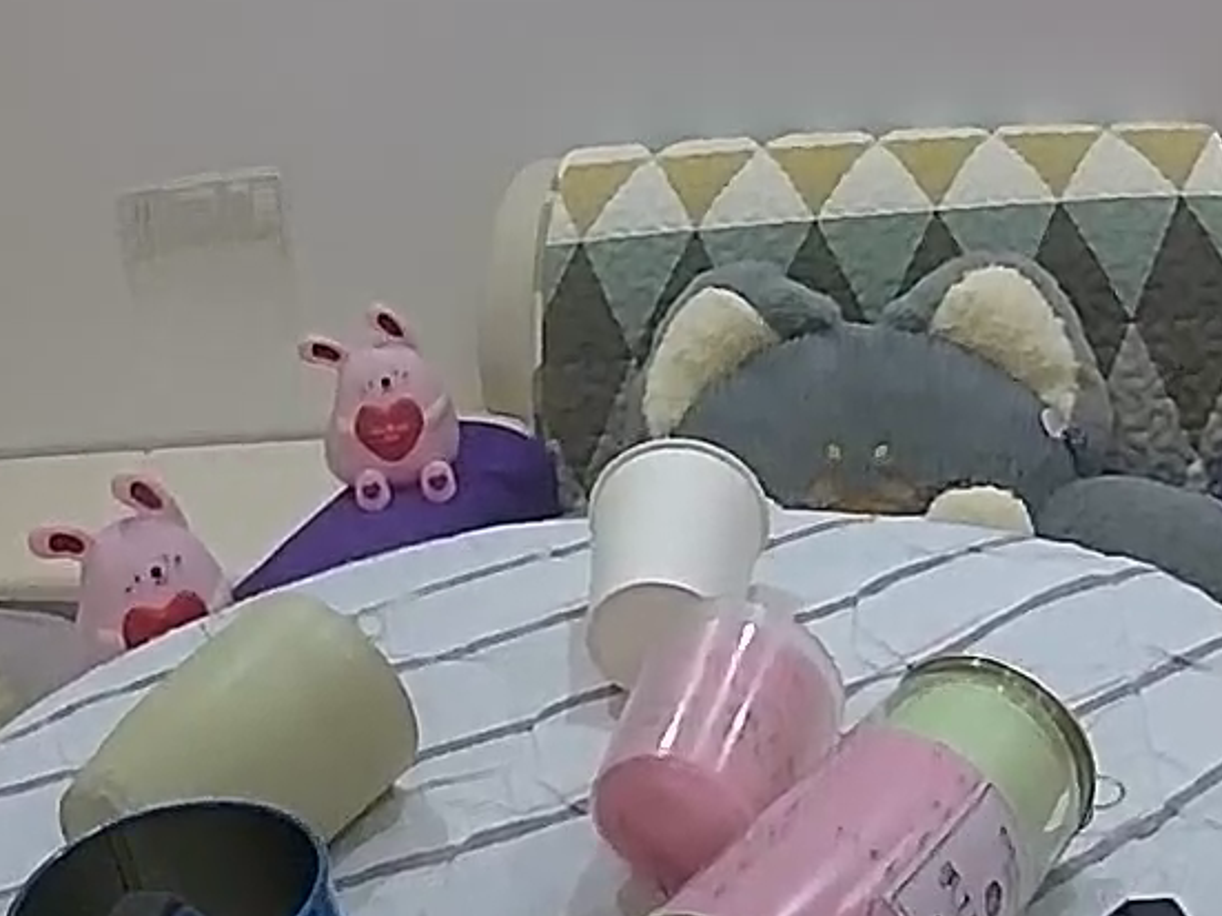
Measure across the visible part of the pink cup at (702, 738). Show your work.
Actual span ≈ 8.4 cm
Opposite edges: (604, 837), (806, 635)
Apparent span = √((806 − 604)² + (837 − 635)²) = 286 px
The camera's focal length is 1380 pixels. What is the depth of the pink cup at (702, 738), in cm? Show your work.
Distance from the camera = focal length × actual span / apparent span = 1380 × 8.4 / 286 = 40.5 cm
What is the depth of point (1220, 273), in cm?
106.5
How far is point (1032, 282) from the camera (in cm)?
106.2
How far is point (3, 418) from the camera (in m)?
1.729
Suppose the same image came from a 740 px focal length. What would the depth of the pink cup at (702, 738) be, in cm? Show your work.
Distance from the camera = focal length × actual span / apparent span = 740 × 8.4 / 286 = 21.7 cm
